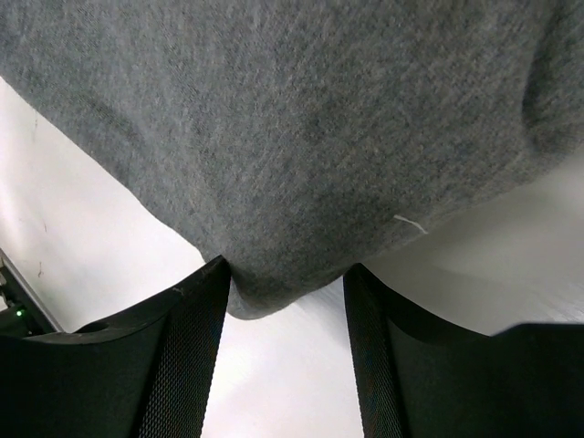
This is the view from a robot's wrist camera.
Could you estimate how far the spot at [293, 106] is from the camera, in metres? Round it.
Around 0.07 m

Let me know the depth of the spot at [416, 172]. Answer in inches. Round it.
Around 3 in

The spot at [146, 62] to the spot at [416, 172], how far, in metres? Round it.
Around 0.08 m

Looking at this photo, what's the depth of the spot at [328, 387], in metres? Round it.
Around 0.18 m

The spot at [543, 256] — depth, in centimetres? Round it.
Around 11 cm

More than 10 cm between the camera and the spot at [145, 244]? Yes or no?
Yes

